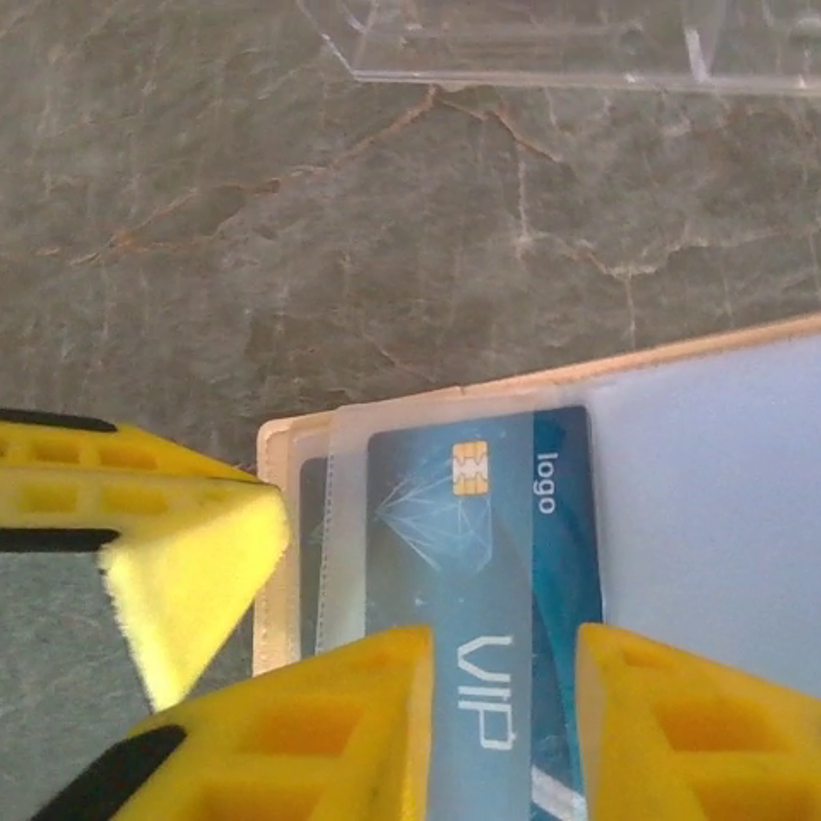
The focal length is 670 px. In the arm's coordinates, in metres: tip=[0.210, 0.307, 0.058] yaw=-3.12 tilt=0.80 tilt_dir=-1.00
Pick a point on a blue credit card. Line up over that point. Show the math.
Blue credit card: pixel (481, 565)
Spot straight below the gripper: (597, 628)
Error right in the image ≈ -0.024 m
Error up in the image ≈ 0.012 m
Image right, in the arm's axes = (cos(yaw), sin(yaw)) = (cos(-3.12), sin(-3.12)) = (-1.000, -0.022)
Image up, in the arm's axes = (-sin(yaw), cos(yaw)) = (0.022, -1.000)
Move = error right * image right + error up * image up = -0.024 * (-1.000, -0.022) + 0.012 * (0.022, -1.000) = (0.024, -0.011) m
Goal = tip + move = (0.210, 0.307) + (0.024, -0.011) = (0.234, 0.296) m
Distance to move = sqrt(0.024^2 + (-0.011)^2) = 0.026 m
Already lined up (within 0.02 m)? 0.026 >= 0.02, so no
